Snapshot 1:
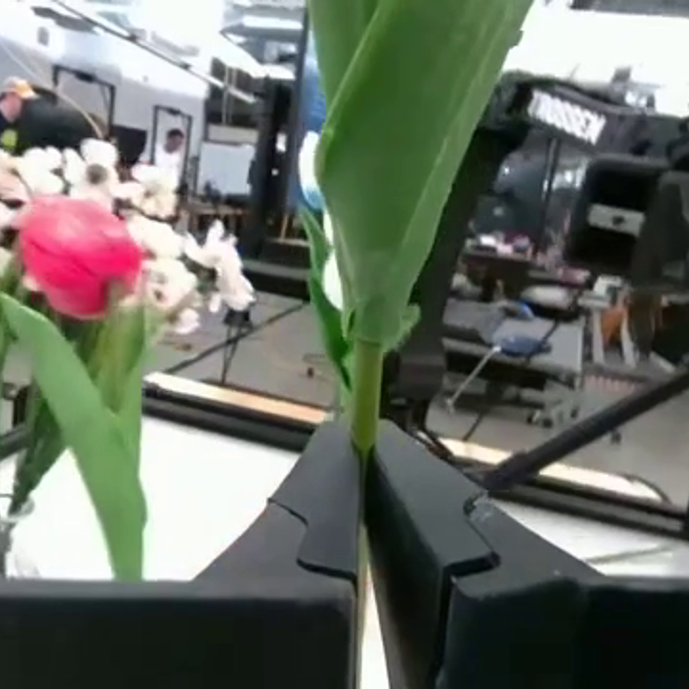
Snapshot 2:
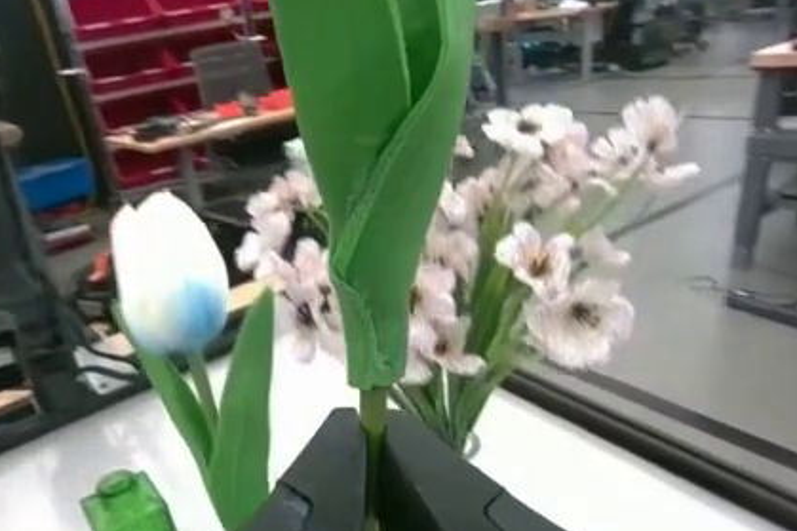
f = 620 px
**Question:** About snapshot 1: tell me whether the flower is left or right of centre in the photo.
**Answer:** left

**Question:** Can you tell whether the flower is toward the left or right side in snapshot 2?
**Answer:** left

